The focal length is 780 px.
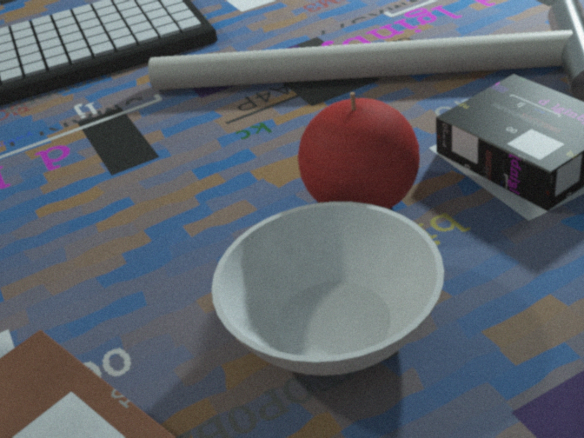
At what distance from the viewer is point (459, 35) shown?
0.617m

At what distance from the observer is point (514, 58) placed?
21.59 inches

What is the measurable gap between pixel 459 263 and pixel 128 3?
1.456 feet

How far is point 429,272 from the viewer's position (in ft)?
1.209

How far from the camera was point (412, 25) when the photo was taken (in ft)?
2.105

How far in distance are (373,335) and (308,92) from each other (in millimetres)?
253

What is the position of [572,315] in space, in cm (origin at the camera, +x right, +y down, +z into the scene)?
(13.5, 4.7, 37.3)

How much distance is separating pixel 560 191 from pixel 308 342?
0.562ft

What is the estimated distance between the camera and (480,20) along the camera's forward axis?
0.633 metres

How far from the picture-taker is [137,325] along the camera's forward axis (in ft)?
1.337

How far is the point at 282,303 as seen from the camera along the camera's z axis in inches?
15.70

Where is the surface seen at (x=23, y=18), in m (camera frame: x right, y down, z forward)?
(-0.263, -0.196, 0.764)

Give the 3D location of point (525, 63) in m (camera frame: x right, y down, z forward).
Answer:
(0.166, -0.110, 0.551)

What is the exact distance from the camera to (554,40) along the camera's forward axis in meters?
0.542

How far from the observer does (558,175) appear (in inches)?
16.69

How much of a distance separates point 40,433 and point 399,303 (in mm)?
175

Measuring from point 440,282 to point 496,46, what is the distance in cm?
26.0

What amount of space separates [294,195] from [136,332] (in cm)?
13.3
